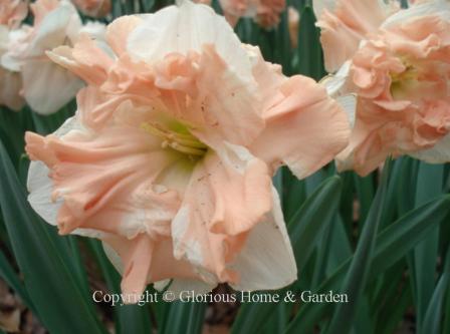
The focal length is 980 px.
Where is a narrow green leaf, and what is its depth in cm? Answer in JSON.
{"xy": [429, 243], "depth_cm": 47.9}
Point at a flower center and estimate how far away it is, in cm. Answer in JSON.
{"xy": [176, 139], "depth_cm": 32.5}
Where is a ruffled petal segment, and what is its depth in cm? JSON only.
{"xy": [221, 211], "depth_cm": 29.7}
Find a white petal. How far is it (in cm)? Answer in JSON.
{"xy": [45, 183], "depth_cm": 34.6}
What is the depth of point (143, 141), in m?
0.327
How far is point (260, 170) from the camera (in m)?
0.300
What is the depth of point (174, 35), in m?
0.316
